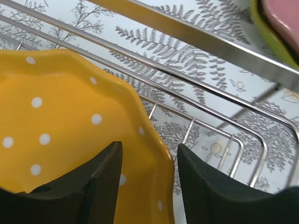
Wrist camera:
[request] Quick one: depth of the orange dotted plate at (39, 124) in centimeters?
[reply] Around 15.7 centimeters
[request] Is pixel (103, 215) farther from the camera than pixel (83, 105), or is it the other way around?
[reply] Pixel (83, 105)
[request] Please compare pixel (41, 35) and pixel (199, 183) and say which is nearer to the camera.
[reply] Pixel (199, 183)
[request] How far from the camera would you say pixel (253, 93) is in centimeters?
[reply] Around 19.2 centimeters
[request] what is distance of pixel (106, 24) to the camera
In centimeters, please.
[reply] Around 19.7 centimeters
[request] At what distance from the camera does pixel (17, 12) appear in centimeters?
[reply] Around 19.7 centimeters
